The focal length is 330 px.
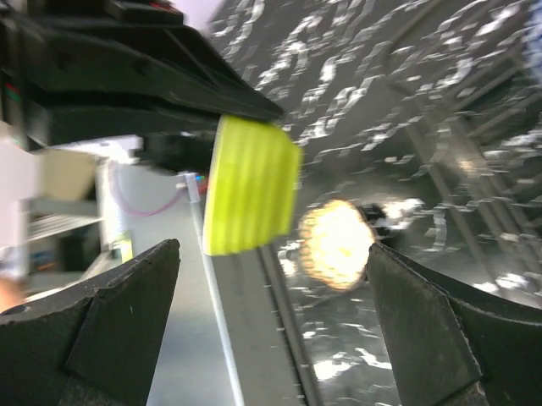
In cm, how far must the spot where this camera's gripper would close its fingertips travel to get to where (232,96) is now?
8.7

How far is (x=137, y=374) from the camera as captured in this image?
0.345ft

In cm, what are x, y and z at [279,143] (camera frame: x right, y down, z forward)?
(0.3, -3.7, 19.5)

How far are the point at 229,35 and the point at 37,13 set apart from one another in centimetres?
54.3

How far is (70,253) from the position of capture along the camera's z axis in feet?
8.37

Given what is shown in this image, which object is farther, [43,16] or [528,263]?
[528,263]

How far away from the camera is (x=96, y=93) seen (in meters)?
0.16

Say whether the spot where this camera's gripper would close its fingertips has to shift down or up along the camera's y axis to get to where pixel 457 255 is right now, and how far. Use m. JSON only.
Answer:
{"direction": "down", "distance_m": 0.027}

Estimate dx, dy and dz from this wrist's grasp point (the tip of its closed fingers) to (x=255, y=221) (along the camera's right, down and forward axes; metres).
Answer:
(-0.009, -0.011, 0.047)

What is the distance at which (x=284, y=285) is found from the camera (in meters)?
0.47

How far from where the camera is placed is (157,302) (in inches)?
4.82

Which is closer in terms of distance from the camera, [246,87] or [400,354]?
[400,354]

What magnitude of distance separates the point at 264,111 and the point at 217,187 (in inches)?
2.00

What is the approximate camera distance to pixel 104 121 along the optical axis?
160 mm

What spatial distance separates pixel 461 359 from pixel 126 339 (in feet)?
0.29

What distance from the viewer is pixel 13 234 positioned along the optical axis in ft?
6.74

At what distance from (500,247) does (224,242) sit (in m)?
0.24

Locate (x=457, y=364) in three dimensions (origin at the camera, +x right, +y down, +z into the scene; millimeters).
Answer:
(43, 37, 76)

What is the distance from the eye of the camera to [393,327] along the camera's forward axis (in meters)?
0.12

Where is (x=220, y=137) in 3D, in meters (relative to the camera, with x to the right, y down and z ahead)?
(-0.030, -0.038, 0.183)

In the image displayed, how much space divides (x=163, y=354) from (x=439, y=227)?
0.59 m

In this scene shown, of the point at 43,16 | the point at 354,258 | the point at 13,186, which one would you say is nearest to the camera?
the point at 43,16

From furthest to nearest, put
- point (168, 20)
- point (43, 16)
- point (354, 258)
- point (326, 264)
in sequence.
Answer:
point (326, 264) > point (354, 258) > point (168, 20) > point (43, 16)

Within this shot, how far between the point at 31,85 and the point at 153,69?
0.165 ft

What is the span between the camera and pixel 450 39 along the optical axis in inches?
13.14

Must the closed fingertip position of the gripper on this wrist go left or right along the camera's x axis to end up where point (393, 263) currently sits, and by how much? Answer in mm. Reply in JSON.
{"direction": "right", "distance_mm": 44}

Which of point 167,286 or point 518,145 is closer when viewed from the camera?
point 167,286
